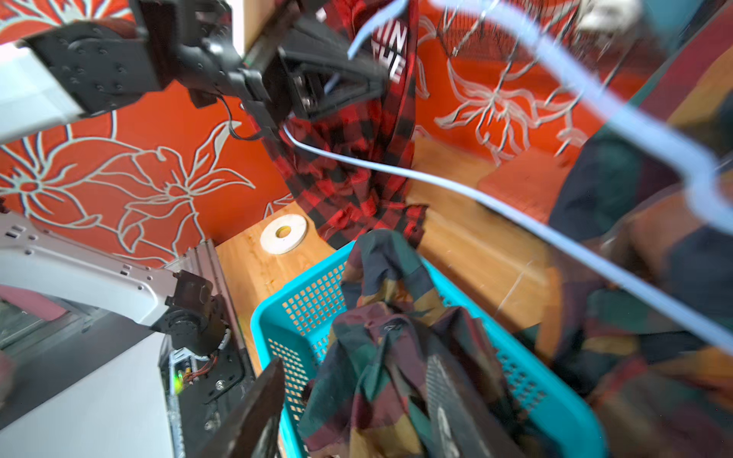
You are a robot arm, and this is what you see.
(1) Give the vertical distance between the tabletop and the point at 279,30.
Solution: 40.7 centimeters
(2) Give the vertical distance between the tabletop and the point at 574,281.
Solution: 9.0 centimeters
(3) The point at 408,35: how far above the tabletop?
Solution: 32.1 centimeters
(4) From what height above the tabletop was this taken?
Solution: 42.5 centimeters
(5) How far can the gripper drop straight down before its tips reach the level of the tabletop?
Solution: 32.5 centimeters
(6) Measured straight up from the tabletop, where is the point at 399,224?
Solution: 3.4 centimeters
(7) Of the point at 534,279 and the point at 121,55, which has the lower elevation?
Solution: the point at 534,279
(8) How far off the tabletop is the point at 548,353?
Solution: 4.2 centimeters
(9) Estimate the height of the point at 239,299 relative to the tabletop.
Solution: 0.0 centimeters
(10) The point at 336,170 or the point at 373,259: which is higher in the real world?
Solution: the point at 336,170
